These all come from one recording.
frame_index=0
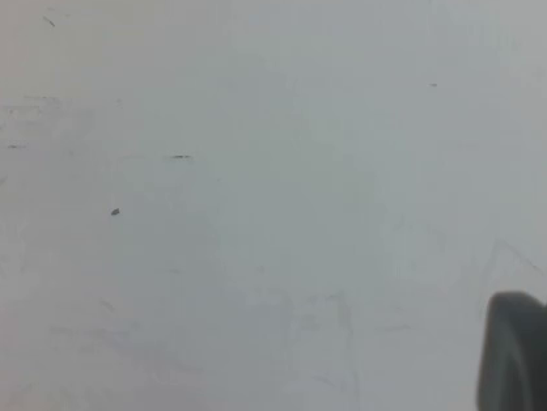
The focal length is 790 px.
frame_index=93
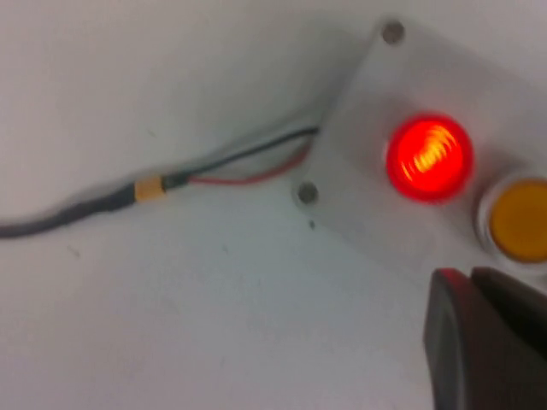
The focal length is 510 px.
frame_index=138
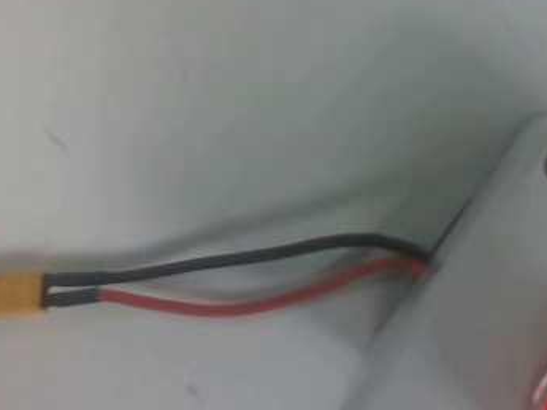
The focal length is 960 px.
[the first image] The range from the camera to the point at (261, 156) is 36.8 centimetres.
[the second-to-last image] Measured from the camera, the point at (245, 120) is 25.8 centimetres away.
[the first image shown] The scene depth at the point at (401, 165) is 36.4 centimetres.
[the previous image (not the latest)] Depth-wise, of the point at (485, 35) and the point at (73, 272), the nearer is the point at (485, 35).
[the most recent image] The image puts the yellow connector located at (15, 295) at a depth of 23.9 centimetres.
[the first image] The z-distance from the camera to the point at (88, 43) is 44.8 centimetres.
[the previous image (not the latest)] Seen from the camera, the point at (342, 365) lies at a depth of 25.4 centimetres.
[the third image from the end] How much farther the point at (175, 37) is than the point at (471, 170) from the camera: 9.3 centimetres.
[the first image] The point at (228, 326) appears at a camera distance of 29.0 centimetres.
